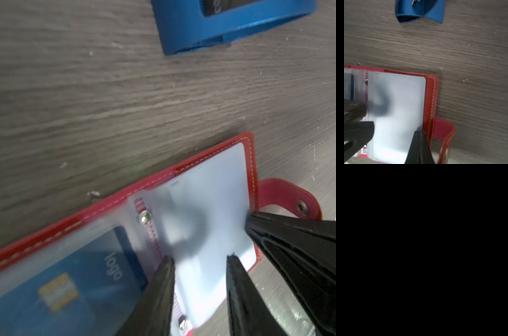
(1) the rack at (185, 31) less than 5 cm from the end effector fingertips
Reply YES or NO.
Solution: NO
